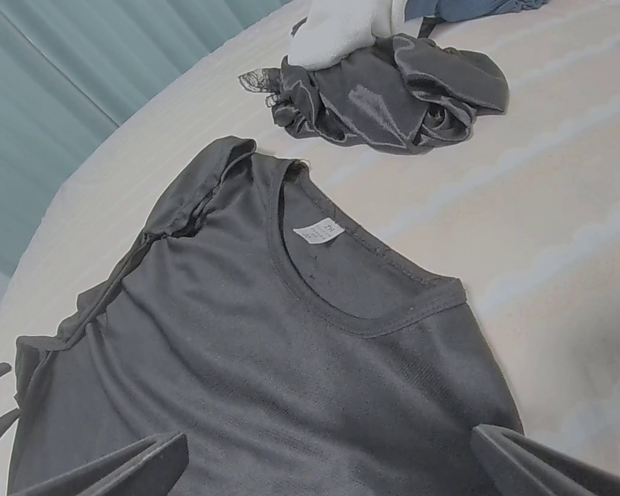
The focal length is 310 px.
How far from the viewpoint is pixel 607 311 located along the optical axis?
0.110 m

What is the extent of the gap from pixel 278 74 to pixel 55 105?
164.0cm

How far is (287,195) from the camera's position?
0.266 m

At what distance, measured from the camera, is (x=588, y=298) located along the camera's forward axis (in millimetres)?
118

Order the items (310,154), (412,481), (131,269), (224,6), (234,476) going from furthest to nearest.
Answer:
(224,6)
(131,269)
(310,154)
(234,476)
(412,481)

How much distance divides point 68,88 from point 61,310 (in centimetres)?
141.4

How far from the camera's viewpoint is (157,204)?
341 millimetres

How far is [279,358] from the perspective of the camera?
0.600 ft

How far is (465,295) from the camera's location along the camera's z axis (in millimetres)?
150

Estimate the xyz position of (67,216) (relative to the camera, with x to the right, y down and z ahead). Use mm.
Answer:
(-694, -102, 766)

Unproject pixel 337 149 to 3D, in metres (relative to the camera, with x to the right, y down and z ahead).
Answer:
(0.025, -0.090, 0.280)

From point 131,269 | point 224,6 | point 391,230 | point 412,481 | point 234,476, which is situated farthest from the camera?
point 224,6

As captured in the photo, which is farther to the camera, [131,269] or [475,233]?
[131,269]

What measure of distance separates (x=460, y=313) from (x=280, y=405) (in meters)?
0.111

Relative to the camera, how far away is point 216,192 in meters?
0.307

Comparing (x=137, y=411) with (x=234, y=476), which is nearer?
(x=234, y=476)

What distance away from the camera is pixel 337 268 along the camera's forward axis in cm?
20.3

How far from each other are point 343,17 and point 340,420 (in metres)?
0.347

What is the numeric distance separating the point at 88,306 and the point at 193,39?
138.2cm

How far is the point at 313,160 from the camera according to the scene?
0.288 meters

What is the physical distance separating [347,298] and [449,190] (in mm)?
99

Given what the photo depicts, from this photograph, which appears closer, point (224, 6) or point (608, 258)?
point (608, 258)

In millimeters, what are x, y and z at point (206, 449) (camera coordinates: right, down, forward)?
(-66, 125, 167)
